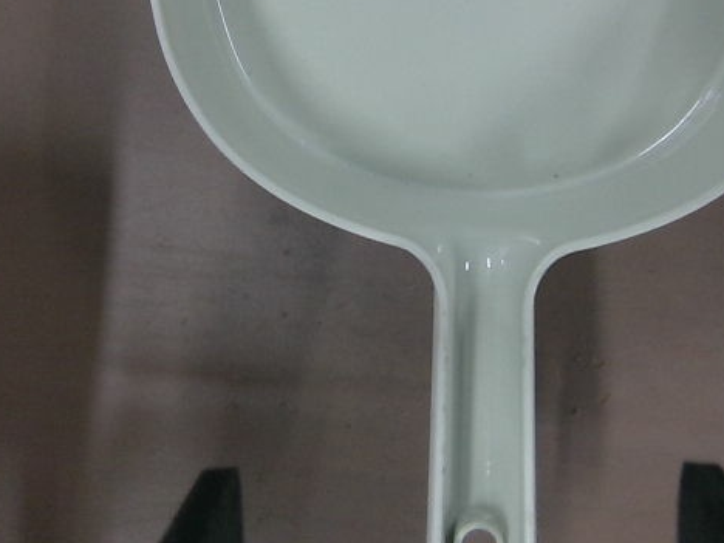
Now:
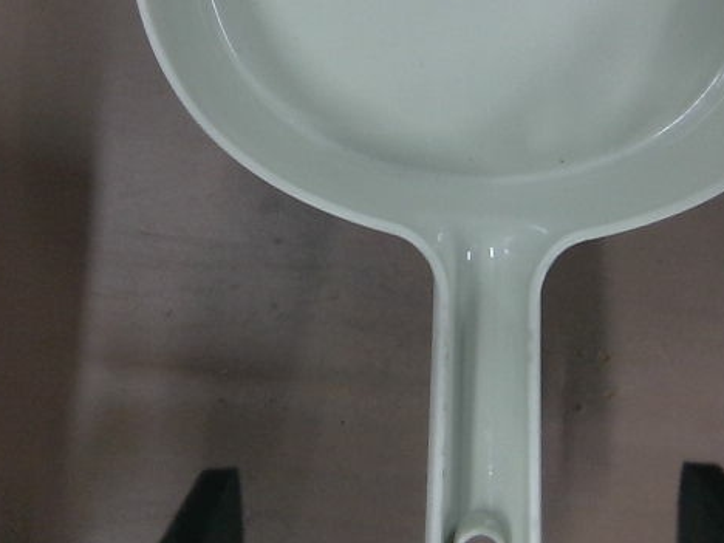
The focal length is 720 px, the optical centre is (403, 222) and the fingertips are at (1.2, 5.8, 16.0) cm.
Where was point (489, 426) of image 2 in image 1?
[487, 426]
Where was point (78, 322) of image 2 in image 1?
[98, 330]
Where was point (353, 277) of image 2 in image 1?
[358, 287]
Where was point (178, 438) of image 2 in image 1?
[192, 441]
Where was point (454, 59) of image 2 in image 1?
[453, 80]
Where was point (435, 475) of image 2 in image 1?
[436, 472]
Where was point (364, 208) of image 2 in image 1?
[368, 220]
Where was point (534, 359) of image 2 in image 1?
[528, 363]
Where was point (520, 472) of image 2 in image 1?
[516, 470]
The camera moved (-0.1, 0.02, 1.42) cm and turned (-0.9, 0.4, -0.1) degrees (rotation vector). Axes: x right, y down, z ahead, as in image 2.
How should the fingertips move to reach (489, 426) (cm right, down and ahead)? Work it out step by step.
Same point in image 1: (487, 426)
Lens distortion: small, but the parallax is too slight for a reliable depth
Depth: about 19.7 cm
Right of the camera = (x - centre x) * depth / focal length = (489 - 403) * 19.7 / 720 = 2.4 cm
Down from the camera = (y - centre y) * depth / focal length = (426 - 222) * 19.7 / 720 = 5.6 cm
Offset = (right, down, depth) - fingertips = (2.4, 5.6, 19.7) - (1.2, 5.8, 16.0) = (1.2, -0.2, 3.7) cm
Is that point where the fingertips would close? no
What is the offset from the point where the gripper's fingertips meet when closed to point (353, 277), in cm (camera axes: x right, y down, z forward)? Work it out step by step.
Same point in image 1: (358, 287)
Lens distortion: small
Without the rotation = (358, 287) rotated by (0.9, -0.4, 0.1) degrees = (353, 276)
Disparity in y = 276 - 277 = -1 px, too small to triangulate
Depth: about 26.6 cm
Right of the camera = (x - centre x) * depth / focal length = (353 - 403) * 26.6 / 720 = -1.8 cm
Down from the camera = (y - centre y) * depth / focal length = (277 - 222) * 26.6 / 720 = 2.0 cm
Offset = (right, down, depth) - fingertips = (-1.8, 2.0, 26.6) - (1.2, 5.8, 16.0) = (-3.0, -3.8, 10.6) cm
Is that point where the fingertips would close? no
